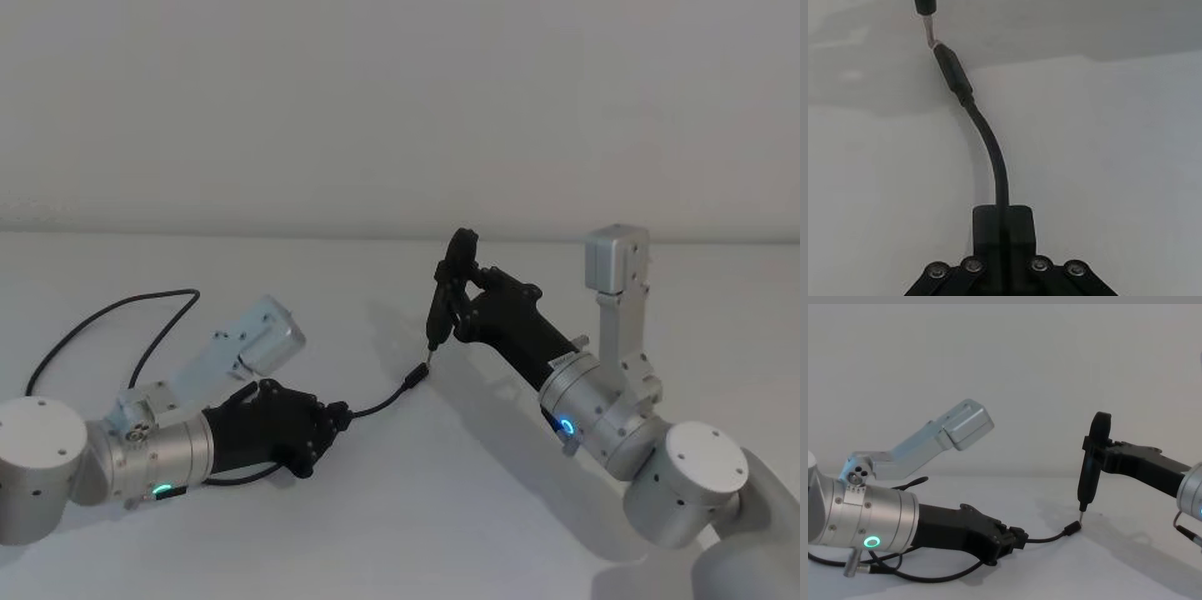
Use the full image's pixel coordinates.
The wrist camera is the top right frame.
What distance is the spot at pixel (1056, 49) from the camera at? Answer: 27.2 centimetres
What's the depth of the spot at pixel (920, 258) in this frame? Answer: 20.1 centimetres
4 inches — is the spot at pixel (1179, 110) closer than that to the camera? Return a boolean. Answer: false
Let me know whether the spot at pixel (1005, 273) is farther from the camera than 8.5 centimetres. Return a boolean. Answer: true
